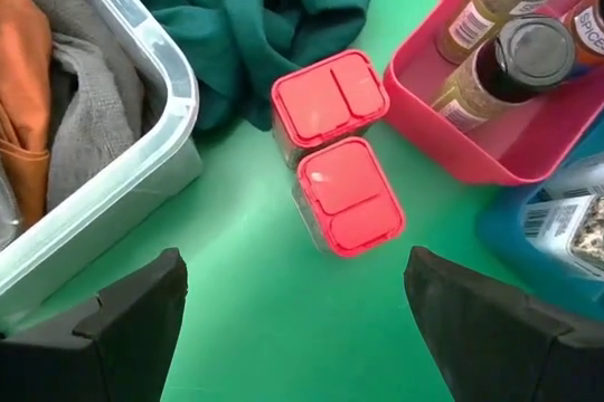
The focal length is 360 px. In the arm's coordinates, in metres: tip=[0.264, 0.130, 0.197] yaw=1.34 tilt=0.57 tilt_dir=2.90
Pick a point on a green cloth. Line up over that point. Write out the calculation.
Green cloth: pixel (247, 39)
Going straight down, the gripper lands at: (273, 279)
Error right in the image ≈ -0.018 m
Error up in the image ≈ 0.146 m
Image right, in the arm's axes = (cos(yaw), sin(yaw)) = (cos(1.34), sin(1.34)) = (0.229, 0.973)
Image up, in the arm's axes = (-sin(yaw), cos(yaw)) = (-0.973, 0.229)
Move = error right * image right + error up * image up = -0.018 * (0.229, 0.973) + 0.146 * (-0.973, 0.229) = (-0.146, 0.016) m
New position = tip + move = (0.264, 0.130) + (-0.146, 0.016) = (0.118, 0.146) m
Distance to move = sqrt((-0.146)^2 + 0.016^2) = 0.147 m
Lined up before moving (within 0.02 m)? 0.147 >= 0.02, so no
